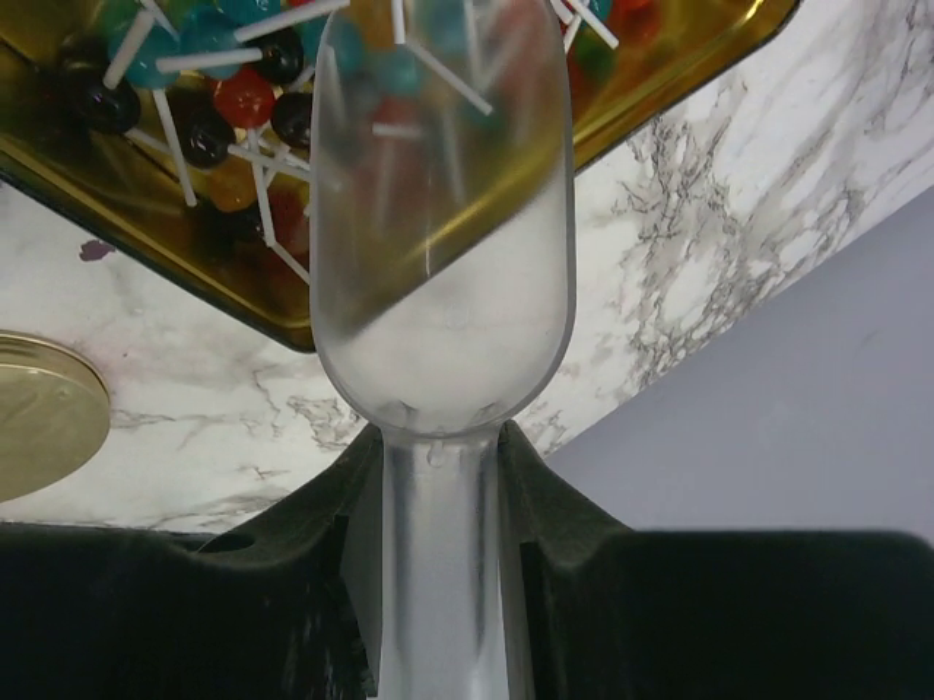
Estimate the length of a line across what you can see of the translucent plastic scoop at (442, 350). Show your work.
Physical size ≈ 5.4 cm
Opposite edges: (318, 350), (562, 350)
Size in the image = 562 - 318 = 244 px
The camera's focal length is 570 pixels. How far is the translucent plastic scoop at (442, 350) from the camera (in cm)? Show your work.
Depth = focal length × physical size / size in the image = 570 × 5.4 / 244 = 12.6 cm
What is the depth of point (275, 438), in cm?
29.5
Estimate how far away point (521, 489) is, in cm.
9.3
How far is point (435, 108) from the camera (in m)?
0.122
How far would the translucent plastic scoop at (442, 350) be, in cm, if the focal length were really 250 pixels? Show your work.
Depth = focal length × physical size / size in the image = 250 × 5.4 / 244 = 5.5 cm
